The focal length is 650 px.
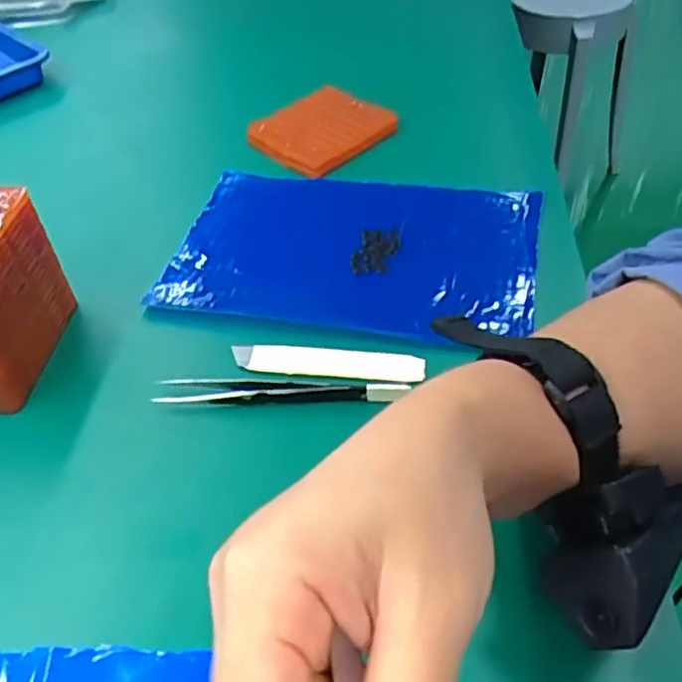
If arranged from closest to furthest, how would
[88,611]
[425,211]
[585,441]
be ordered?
[585,441] → [88,611] → [425,211]

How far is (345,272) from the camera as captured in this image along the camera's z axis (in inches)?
15.74

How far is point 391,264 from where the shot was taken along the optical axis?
15.77 inches

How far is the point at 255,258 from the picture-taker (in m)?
0.405

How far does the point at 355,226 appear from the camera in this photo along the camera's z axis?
1.376 feet

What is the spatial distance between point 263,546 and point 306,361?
203 mm

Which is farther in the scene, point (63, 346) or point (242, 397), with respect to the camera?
point (63, 346)

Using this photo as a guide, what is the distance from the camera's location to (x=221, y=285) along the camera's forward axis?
39.1 cm

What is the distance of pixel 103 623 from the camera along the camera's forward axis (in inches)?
10.13

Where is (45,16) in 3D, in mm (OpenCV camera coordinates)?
(-327, -359, 723)

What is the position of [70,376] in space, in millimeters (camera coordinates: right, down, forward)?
(-149, 19, 358)

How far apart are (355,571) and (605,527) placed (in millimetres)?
104

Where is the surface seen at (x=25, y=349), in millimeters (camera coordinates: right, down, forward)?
(-162, 4, 336)

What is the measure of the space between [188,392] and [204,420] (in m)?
0.020

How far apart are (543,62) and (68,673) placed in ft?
4.777

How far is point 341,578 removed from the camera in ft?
0.482

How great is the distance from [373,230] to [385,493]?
0.280 meters

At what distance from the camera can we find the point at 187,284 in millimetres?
393

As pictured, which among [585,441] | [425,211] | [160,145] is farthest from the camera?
[160,145]

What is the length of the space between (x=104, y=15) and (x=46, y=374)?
51.9 centimetres

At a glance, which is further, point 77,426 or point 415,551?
point 77,426

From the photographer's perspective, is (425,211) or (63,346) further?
(425,211)

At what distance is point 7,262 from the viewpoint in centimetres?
32.6
